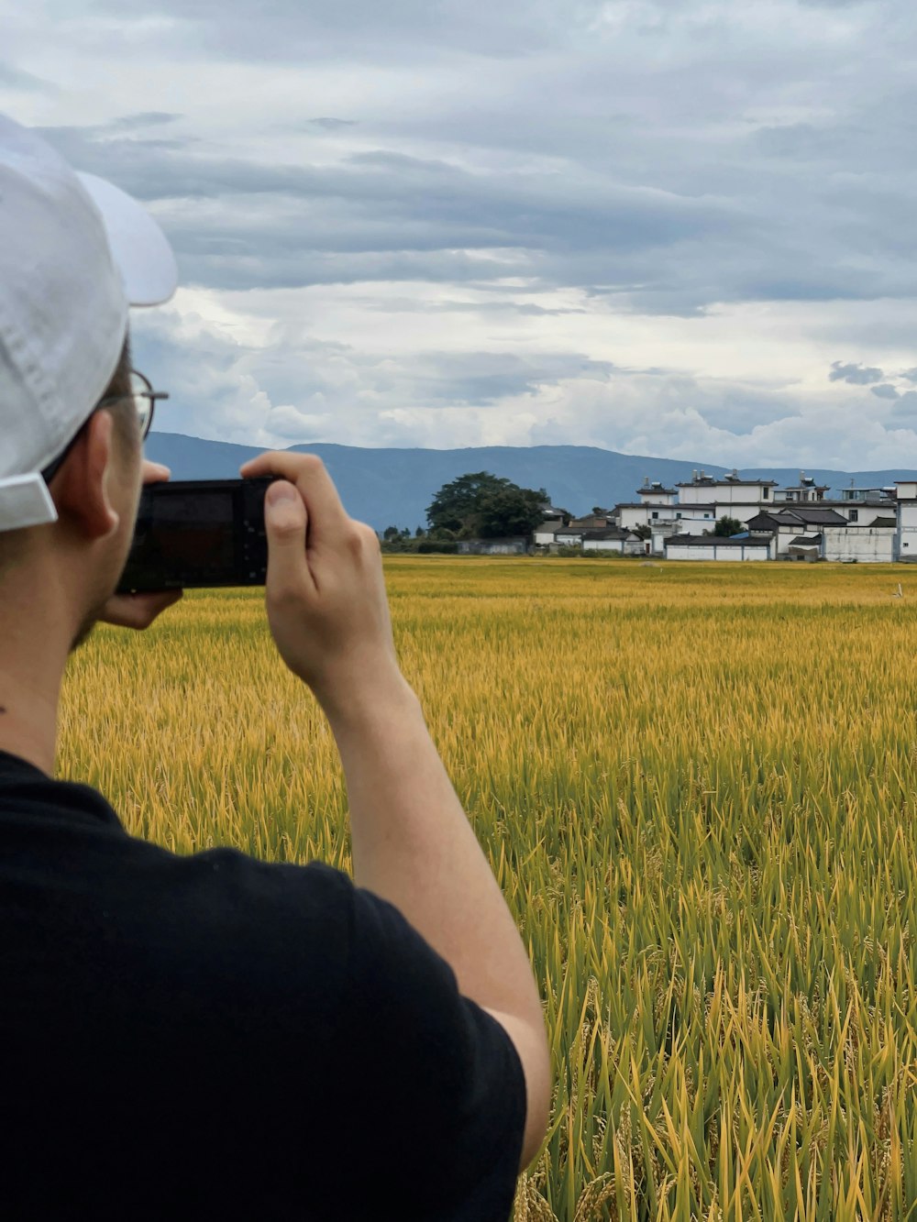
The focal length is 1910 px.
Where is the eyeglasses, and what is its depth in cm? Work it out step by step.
Position in the image: (139, 404)
Opposite edges: (42, 473), (152, 388)
Size in pixels = √((152 − 42)² + (473 − 388)²) = 139 px
Actual size ≈ 7.6 cm
Depth = focal length × actual size ÷ size in pixels = 1910 × 7.6 ÷ 139 = 104.4 cm
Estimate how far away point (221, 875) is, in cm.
90.3
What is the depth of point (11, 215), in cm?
94.6
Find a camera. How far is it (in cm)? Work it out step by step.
Position in the image: (198, 535)
Opposite edges: (125, 565), (263, 513)
Size in pixels = √((263 − 125)² + (565 − 513)²) = 147 px
Actual size ≈ 9.4 cm
Depth = focal length × actual size ÷ size in pixels = 1910 × 9.4 ÷ 147 = 122.1 cm
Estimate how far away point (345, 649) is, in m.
1.111
